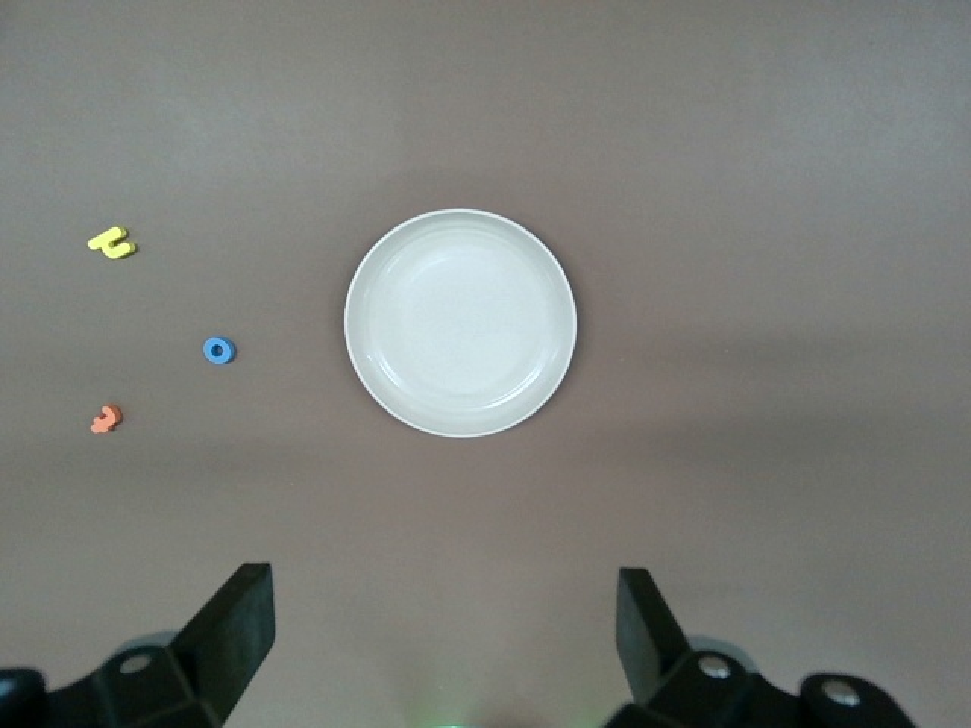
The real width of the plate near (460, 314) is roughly 20 centimetres.
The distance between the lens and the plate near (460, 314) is 52 centimetres.
